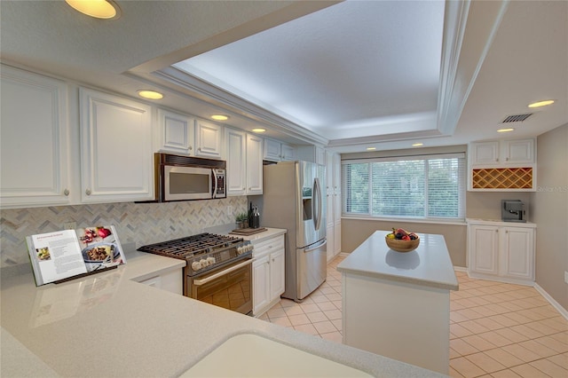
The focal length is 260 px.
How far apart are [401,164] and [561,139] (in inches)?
86.7

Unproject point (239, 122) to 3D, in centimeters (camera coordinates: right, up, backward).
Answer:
(-47, 70, -270)

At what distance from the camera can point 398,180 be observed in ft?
16.4

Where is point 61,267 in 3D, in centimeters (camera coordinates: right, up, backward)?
(-134, -47, -154)

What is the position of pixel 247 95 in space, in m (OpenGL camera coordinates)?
(-0.41, 1.03, -2.83)

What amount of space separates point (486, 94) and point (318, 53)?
4.32 ft

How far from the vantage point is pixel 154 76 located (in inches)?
65.1

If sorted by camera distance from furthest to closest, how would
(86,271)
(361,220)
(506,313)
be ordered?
(361,220), (506,313), (86,271)

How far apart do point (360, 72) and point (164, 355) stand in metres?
2.39

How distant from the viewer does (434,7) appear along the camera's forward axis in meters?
1.48

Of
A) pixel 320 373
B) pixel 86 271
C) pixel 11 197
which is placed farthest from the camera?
pixel 86 271

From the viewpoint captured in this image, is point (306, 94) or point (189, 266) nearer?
point (189, 266)

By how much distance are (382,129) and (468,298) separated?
8.76 ft

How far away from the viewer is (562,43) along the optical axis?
1.26 m

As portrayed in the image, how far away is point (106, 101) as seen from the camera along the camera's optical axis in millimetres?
1801

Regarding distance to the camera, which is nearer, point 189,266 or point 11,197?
point 11,197

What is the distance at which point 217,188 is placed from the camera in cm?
262

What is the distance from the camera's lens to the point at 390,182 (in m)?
5.09

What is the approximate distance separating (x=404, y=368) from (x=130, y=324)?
0.98m

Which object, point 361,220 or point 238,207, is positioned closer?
point 238,207

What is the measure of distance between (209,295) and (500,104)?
2.92 meters

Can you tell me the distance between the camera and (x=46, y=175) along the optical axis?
1.50m

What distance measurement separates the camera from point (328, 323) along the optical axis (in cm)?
280
